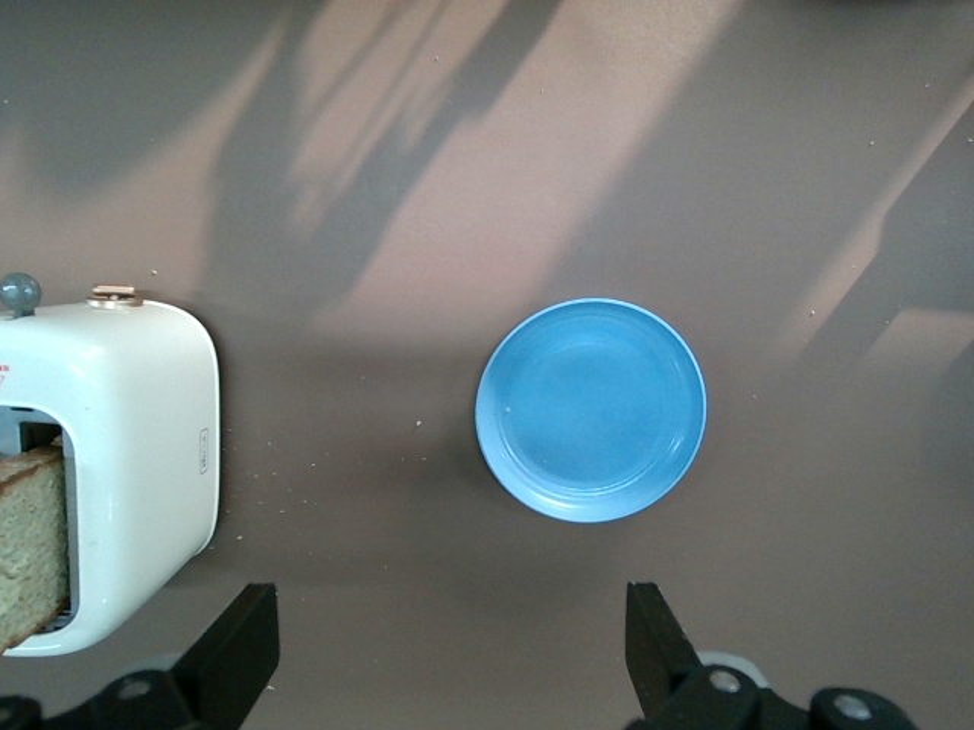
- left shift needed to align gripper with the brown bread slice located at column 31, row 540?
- Yes.
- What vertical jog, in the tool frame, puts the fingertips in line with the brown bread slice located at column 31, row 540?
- 5.6 centimetres down.
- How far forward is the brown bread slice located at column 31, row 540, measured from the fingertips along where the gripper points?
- About 18.3 centimetres.
